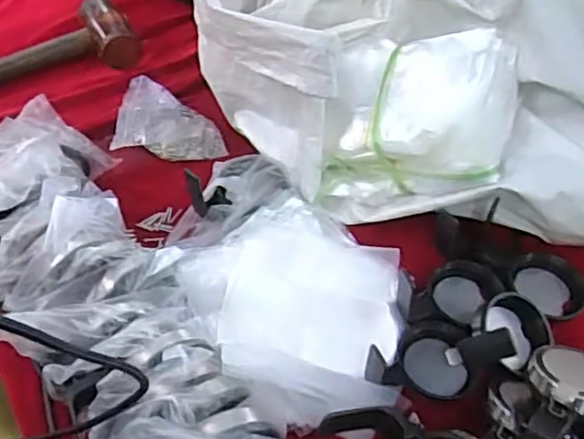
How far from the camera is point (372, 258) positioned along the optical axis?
1.912 ft

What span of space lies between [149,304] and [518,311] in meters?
0.320

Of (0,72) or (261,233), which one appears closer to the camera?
(261,233)

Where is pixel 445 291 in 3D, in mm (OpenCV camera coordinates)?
(150, 70, 607)

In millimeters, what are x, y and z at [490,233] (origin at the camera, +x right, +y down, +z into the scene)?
(191, 13, 600)

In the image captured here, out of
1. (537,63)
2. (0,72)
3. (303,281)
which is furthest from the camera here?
(0,72)

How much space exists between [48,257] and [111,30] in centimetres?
37.5

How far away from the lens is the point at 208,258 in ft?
1.920

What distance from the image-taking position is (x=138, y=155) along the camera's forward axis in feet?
2.289

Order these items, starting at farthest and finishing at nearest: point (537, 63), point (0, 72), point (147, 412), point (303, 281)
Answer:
point (0, 72)
point (537, 63)
point (303, 281)
point (147, 412)

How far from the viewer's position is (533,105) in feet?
2.064

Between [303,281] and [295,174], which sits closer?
[303,281]

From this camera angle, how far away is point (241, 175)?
63.6 centimetres

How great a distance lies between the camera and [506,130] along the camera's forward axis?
618 mm

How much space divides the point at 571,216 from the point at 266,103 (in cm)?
32.6

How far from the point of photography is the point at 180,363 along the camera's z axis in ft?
1.494

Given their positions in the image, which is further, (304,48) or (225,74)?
(225,74)

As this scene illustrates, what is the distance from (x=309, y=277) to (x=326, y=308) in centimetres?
3.4

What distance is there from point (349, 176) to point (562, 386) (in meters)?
0.288

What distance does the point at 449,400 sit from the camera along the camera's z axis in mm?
505

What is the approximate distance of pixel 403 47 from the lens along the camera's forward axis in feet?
2.178

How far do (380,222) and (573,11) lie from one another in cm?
30.7

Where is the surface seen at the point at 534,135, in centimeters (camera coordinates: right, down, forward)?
(23.5, -8.1, 60.6)
